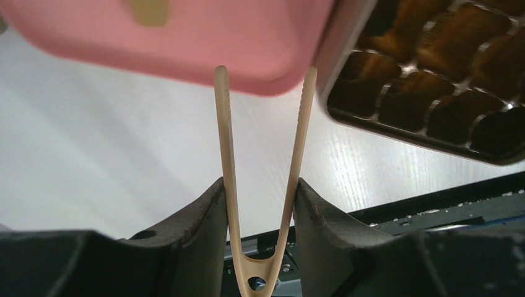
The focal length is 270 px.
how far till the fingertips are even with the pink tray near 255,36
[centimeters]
11.4 cm
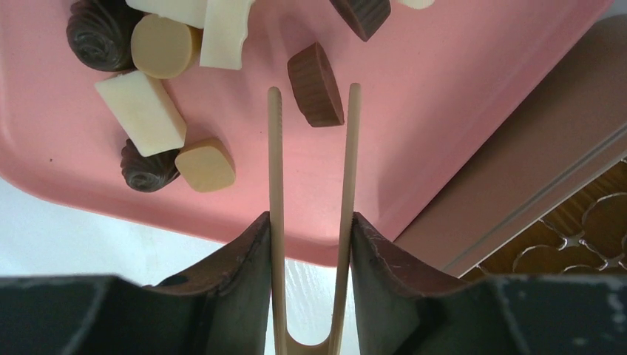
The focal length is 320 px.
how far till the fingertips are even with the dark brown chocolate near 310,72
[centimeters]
3.2 cm
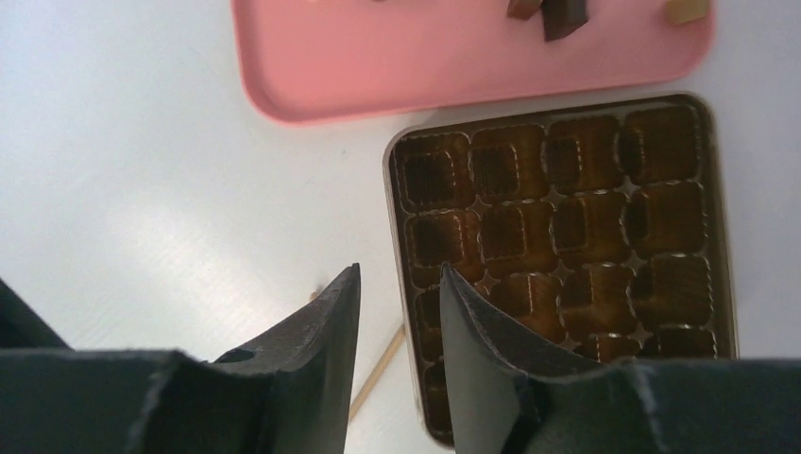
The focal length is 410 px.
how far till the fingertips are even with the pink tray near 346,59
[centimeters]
16.8 cm
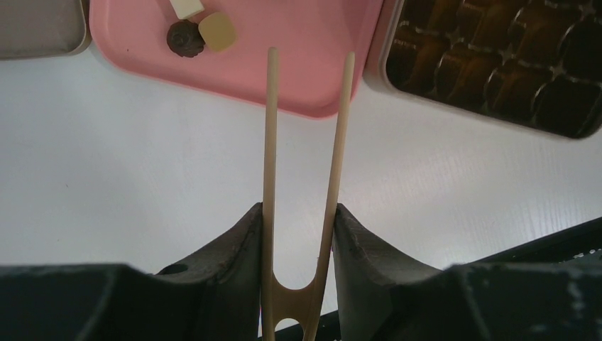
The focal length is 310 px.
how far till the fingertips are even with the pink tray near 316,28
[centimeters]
17.5 cm
